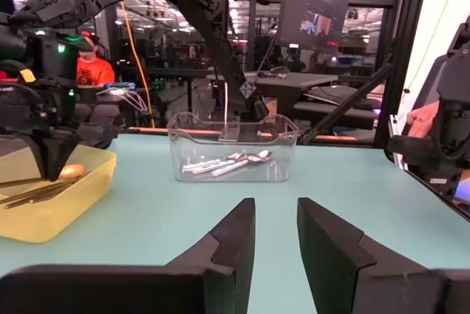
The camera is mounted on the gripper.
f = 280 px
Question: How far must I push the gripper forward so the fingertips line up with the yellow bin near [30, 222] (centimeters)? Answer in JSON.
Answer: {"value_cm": 19}

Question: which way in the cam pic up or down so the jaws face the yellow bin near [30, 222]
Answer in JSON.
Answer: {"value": "down"}

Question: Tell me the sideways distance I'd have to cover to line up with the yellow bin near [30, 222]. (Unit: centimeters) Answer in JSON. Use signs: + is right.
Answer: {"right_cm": -27}

